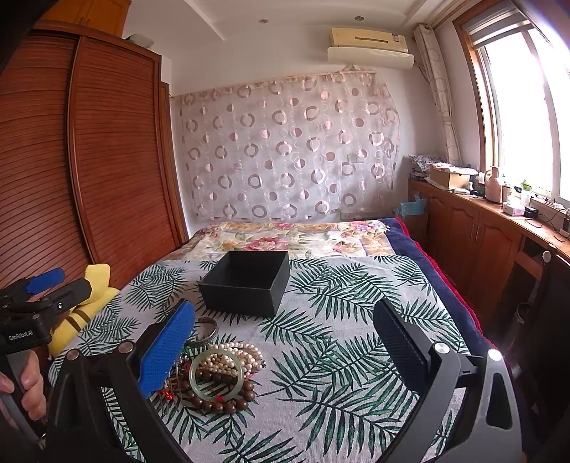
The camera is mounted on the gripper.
Q1. how much behind the point at 378,371 is the point at 215,133
(in m) A rough figure will do. Just the number.
A1. 1.8

Q2. depth from camera for the point at 223,102
(in m) A rough figure will do. Just the number.
A2. 1.9

Q3. Is the point at 396,215 more distant from the camera than 1 metre?
A3. yes

Q4. What depth does the camera see the point at 303,52 at? (in m) A rough figure will do. Just the number.
A4. 1.6

Q5. Determine whether the point at 426,108 is positioned at a distance of less than 1.2 metres from the camera.
A5. no

Q6. What's the z-distance of the point at 239,195 from the camera? (in m) A rough figure will do. Just the number.
A6. 2.3

Q7. Kindly provide the distance between the point at 426,108 and the point at 396,215. (in m) A rough figure will do. Just the number.
A7. 1.3

